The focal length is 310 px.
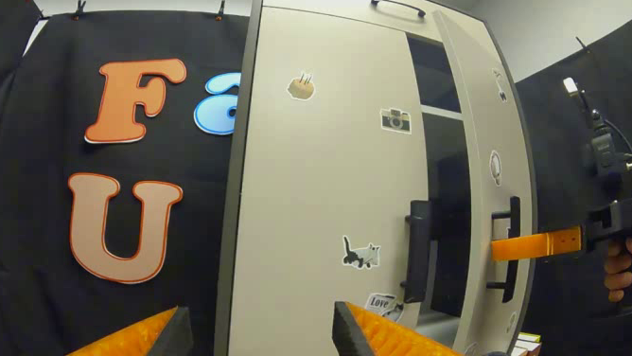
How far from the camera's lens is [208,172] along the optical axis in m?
0.781

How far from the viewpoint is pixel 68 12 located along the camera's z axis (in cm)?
72.7

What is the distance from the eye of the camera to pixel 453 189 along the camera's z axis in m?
0.747

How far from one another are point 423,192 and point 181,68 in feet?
2.673

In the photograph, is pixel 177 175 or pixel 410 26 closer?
pixel 410 26

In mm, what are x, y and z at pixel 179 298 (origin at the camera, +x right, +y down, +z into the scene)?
(-353, 377, 696)

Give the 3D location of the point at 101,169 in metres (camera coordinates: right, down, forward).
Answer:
(-0.583, -0.022, 0.679)

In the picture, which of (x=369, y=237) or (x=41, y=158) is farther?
(x=41, y=158)

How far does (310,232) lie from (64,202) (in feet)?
2.429

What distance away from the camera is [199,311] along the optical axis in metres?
0.706

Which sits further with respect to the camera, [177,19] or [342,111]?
[177,19]

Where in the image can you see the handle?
(516, 210)

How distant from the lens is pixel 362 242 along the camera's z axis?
0.373 m

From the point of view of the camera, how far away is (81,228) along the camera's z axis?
637 millimetres

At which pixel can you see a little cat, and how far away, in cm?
(361, 254), 37.0 cm

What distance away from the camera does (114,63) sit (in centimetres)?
75.2

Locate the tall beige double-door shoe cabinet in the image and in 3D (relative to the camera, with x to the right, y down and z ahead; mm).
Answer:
[318,5], at (19, -347, 460)

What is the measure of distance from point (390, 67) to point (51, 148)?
908mm

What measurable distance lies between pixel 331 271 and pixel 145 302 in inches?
24.81

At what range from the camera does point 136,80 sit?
766mm
